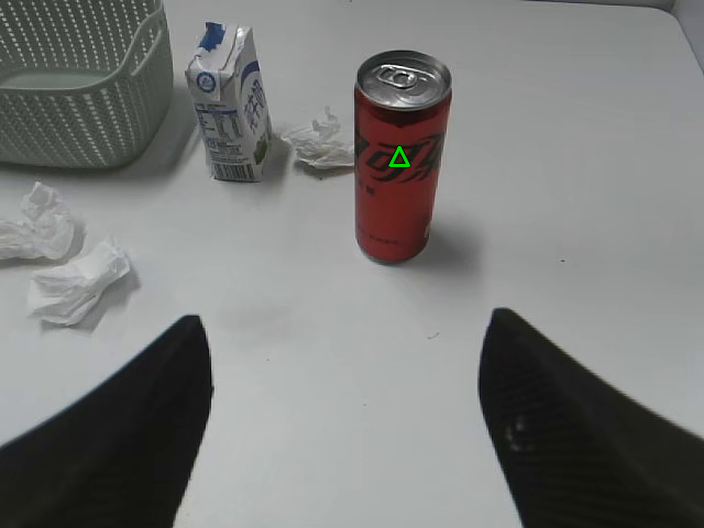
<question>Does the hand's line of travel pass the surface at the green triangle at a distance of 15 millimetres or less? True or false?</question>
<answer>false</answer>
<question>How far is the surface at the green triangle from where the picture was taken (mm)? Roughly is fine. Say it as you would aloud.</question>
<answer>three hundred sixteen millimetres</answer>
